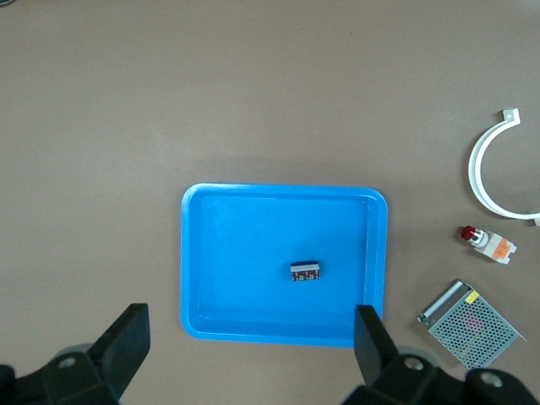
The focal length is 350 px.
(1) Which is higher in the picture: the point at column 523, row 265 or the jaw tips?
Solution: The point at column 523, row 265.
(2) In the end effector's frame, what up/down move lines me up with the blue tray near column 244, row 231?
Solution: Down: 42 millimetres.
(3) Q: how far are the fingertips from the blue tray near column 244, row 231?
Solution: 435 millimetres.
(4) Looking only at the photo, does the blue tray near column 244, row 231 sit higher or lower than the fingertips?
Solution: Higher.
